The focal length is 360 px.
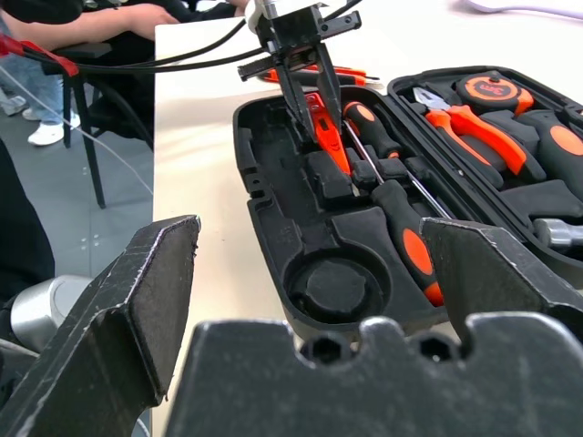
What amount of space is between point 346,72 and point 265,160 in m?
0.190

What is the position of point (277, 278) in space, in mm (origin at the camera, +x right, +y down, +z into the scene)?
(-7, 34, 189)

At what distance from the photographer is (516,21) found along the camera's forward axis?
55.5 centimetres

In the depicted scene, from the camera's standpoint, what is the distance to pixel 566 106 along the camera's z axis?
0.994 feet

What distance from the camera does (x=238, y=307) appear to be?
209mm

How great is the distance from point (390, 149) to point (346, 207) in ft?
0.209

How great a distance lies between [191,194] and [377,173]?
5.66 inches

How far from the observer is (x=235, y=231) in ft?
0.832

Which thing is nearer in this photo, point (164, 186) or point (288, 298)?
point (288, 298)

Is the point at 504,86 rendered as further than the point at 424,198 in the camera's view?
Yes

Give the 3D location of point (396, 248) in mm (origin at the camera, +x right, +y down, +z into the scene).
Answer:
(63, 21, 213)

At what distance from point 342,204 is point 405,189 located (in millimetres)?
48

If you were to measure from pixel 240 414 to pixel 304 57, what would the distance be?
0.293 m

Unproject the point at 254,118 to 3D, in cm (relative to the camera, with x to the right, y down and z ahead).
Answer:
(-3.3, -8.7, 33.1)

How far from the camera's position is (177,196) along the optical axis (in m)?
0.284

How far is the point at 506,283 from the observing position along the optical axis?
2.57 inches

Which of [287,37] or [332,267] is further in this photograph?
[287,37]

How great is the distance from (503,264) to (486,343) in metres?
0.025

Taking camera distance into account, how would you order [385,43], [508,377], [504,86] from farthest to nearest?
[385,43]
[504,86]
[508,377]

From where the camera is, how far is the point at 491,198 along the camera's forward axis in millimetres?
229

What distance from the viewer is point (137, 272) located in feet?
0.206

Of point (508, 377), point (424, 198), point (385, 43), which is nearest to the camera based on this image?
point (508, 377)

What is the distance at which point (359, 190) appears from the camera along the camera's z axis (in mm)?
255
